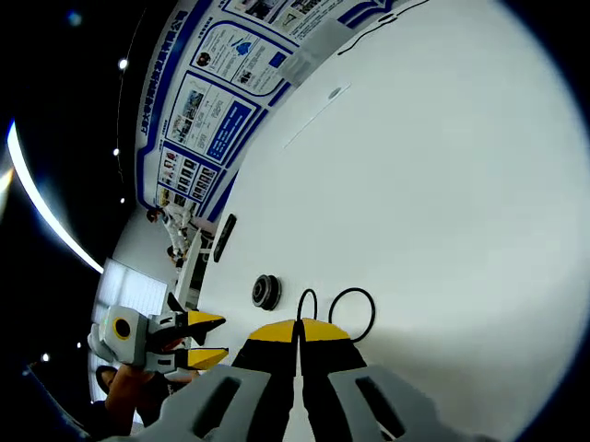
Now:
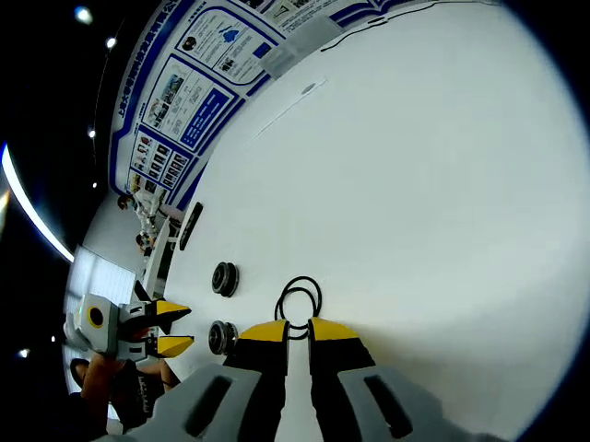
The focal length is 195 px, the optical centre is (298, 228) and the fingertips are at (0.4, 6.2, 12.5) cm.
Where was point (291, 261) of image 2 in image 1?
[325, 271]
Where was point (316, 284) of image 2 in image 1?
[369, 296]
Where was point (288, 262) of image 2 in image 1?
[322, 273]
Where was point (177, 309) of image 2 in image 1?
[210, 320]
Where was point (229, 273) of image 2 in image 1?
[271, 286]
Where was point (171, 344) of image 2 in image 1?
[203, 357]
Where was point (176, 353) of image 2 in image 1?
[208, 365]
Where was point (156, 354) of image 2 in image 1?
[186, 367]
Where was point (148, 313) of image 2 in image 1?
[179, 324]
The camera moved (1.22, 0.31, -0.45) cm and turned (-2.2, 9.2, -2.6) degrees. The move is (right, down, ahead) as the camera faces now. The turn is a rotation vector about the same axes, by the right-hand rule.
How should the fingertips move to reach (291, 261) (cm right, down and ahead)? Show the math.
Match in image 1: (325, 271)
Lens distortion: small
Corrected for the turn = (325, 271) rotated by (2.2, -9.2, 2.6) degrees = (292, 263)
Shift in y = 263 − 261 = 2 px, too small to triangulate
Estimated depth ≈ 17.4 cm
Right of the camera = (x − centre x) × depth ÷ focal length = (291 − 298) × 17.4 ÷ 195 = -0.6 cm
Down from the camera = (y − centre y) × depth ÷ focal length = (261 − 228) × 17.4 ÷ 195 = 2.9 cm
Offset = (right, down, depth) − fingertips = (-0.6, 2.9, 17.4) − (0.4, 6.2, 12.5) = (-1.0, -3.3, 4.9) cm
Between the fingers? no
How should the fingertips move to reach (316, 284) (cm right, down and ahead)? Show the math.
Match in image 1: (369, 296)
Lens distortion: too large to triangulate
Estimated depth ≈ 14.2 cm
Right of the camera ≈ 1.3 cm
Down from the camera ≈ 4.3 cm
Offset = (right, down, depth) − fingertips = (1.3, 4.3, 14.2) − (0.4, 6.2, 12.5) = (0.9, -1.9, 1.7) cm
Between the fingers? no
